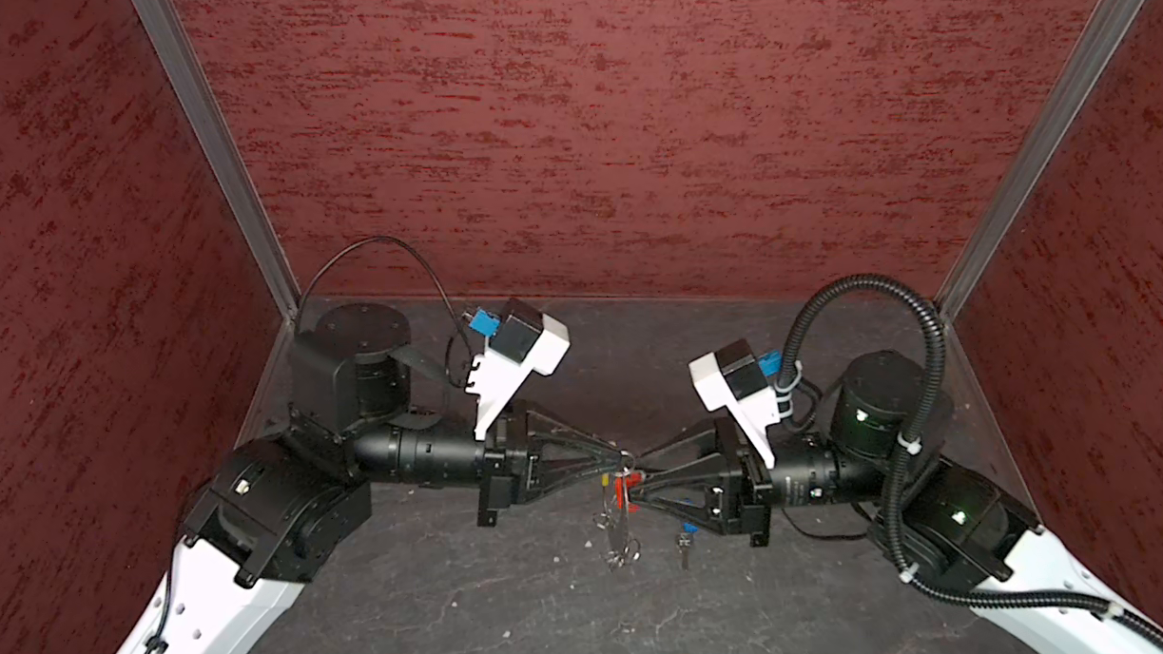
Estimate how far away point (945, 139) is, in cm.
102.2
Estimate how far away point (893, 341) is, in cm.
119.1
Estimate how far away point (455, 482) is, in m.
0.480
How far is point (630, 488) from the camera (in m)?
0.531
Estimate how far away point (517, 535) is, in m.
0.956
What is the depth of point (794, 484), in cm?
51.4
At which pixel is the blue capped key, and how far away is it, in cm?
(688, 529), 95.1 cm
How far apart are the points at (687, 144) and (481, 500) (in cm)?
73.2
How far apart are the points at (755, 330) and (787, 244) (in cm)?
15.6
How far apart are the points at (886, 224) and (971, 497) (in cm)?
77.0
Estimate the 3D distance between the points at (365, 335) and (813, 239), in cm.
92.2
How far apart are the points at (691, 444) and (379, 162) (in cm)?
74.4
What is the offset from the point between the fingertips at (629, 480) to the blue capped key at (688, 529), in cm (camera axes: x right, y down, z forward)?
10.6, 13.5, 40.7
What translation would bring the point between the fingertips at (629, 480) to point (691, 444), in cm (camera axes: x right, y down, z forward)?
5.0, -2.9, 0.0
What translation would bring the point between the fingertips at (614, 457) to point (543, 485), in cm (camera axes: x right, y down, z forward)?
-5.3, 1.8, -1.4
